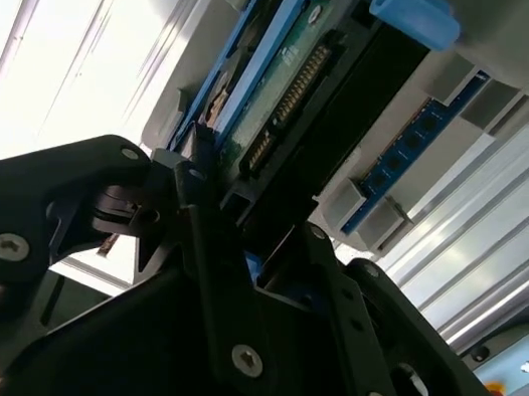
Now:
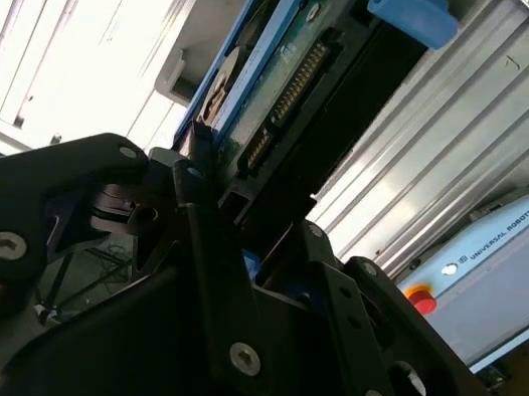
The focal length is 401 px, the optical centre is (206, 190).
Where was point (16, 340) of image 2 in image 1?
on the gripper
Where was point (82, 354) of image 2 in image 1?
on the gripper
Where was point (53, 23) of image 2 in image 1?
out of view
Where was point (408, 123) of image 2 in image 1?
[486, 183]
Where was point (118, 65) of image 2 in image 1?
[91, 110]
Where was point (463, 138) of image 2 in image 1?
out of view
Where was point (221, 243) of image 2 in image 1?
on the gripper
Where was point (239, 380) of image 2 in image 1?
on the gripper
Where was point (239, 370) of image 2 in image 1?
on the gripper
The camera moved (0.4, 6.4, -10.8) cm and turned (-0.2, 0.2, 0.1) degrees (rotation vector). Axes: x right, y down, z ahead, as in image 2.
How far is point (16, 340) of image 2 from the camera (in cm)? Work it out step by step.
In image 1: it moves with the camera, so can't triangulate
Depth by eye ≈ 6.4 cm
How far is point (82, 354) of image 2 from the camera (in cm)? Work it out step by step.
In image 1: it moves with the camera, so can't triangulate
Depth by eye ≈ 6.0 cm
